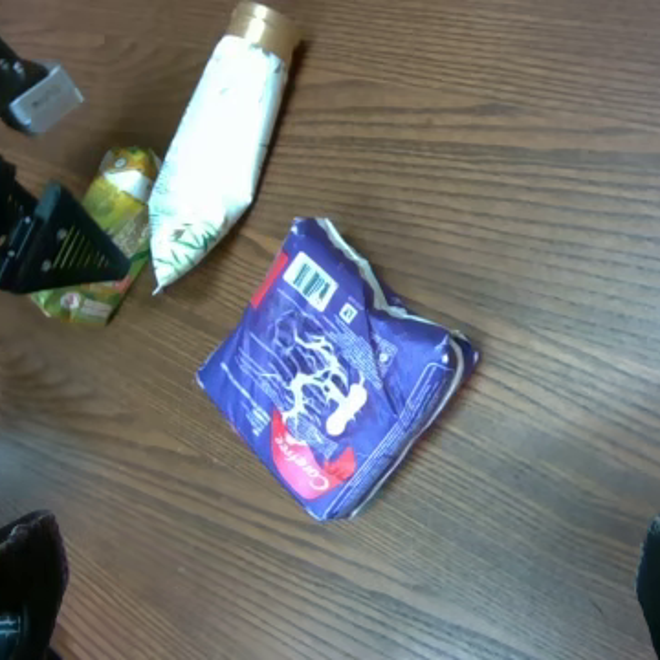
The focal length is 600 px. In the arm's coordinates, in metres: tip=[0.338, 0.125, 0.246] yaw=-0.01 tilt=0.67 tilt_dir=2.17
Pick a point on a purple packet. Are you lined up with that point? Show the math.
Purple packet: pixel (336, 373)
Spot straight below the gripper: (543, 437)
Offset right in the picture: about -0.098 m
Offset up in the picture: about 0.034 m
Picture right, in the arm's axes = (cos(yaw), sin(yaw)) = (cos(-0.01), sin(-0.01)) = (1.000, -0.010)
Picture up, in the arm's axes = (-sin(yaw), cos(yaw)) = (0.010, 1.000)
Move = offset right * picture right + offset up * picture up = -0.098 * (1.000, -0.010) + 0.034 * (0.010, 1.000) = (-0.098, 0.035) m
Target = tip + move = (0.338, 0.125) + (-0.098, 0.035) = (0.240, 0.160) m
Length of the move = sqrt((-0.098)^2 + 0.035^2) = 0.104 m
Lined up (within 0.02 m)? 0.104 >= 0.02, so no
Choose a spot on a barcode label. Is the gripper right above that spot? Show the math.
Barcode label: pixel (307, 277)
Spot straight below the gripper: (543, 437)
Offset right in the picture: about -0.117 m
Offset up in the picture: about 0.088 m
Picture right, in the arm's axes = (cos(yaw), sin(yaw)) = (cos(-0.01), sin(-0.01)) = (1.000, -0.010)
Picture up, in the arm's axes = (-sin(yaw), cos(yaw)) = (0.010, 1.000)
Move = offset right * picture right + offset up * picture up = -0.117 * (1.000, -0.010) + 0.088 * (0.010, 1.000) = (-0.116, 0.089) m
Target = tip + move = (0.338, 0.125) + (-0.116, 0.089) = (0.222, 0.214) m
Length of the move = sqrt((-0.116)^2 + 0.089^2) = 0.146 m
Lined up (within 0.02 m)? 0.146 >= 0.02, so no
